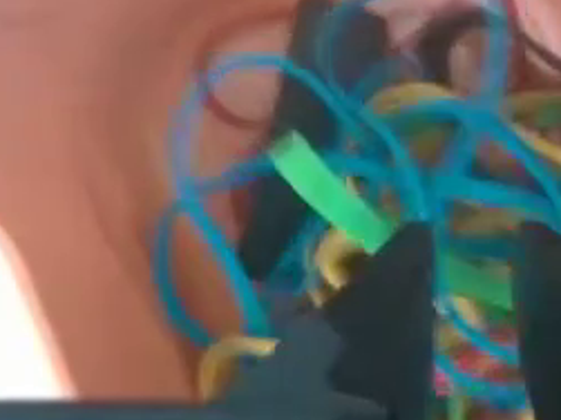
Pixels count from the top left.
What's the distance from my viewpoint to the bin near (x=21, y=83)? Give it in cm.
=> 12.3 cm
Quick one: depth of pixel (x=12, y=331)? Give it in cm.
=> 18.4 cm
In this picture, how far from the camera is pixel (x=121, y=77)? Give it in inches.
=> 5.7 in
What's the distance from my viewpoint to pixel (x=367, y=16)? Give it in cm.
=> 14.3 cm
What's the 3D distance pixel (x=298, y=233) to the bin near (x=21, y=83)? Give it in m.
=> 0.055 m
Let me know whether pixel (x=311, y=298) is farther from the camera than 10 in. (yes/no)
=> No
